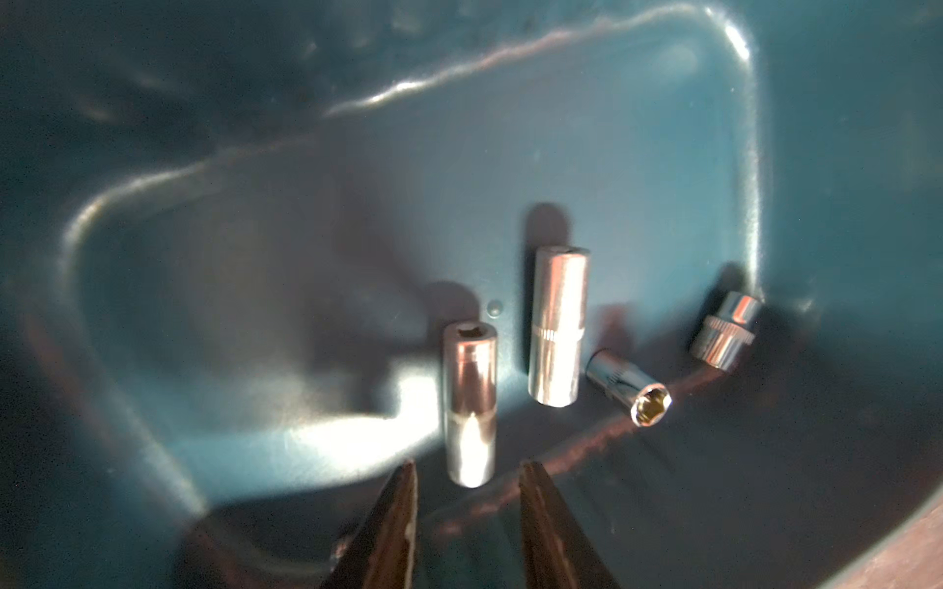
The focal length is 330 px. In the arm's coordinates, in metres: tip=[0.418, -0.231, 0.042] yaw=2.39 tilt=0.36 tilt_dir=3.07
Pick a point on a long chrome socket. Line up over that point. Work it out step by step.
Long chrome socket: pixel (470, 408)
Going straight down, the gripper lands at: (458, 453)
Error right in the image ≈ 0.003 m
Error up in the image ≈ 0.015 m
Image right, in the arm's axes = (cos(yaw), sin(yaw)) = (cos(2.39), sin(2.39)) = (-0.731, 0.683)
Image up, in the arm's axes = (-sin(yaw), cos(yaw)) = (-0.683, -0.731)
Move = error right × image right + error up × image up = 0.003 × (-0.731, 0.683) + 0.015 × (-0.683, -0.731) = (-0.012, -0.009) m
Goal = tip + move = (0.418, -0.231) + (-0.012, -0.009) = (0.406, -0.240) m
Distance to move = √((-0.012)² + (-0.009)²) = 0.015 m
Lined up before the move (within 0.02 m)? 0.015 < 0.02, so yes
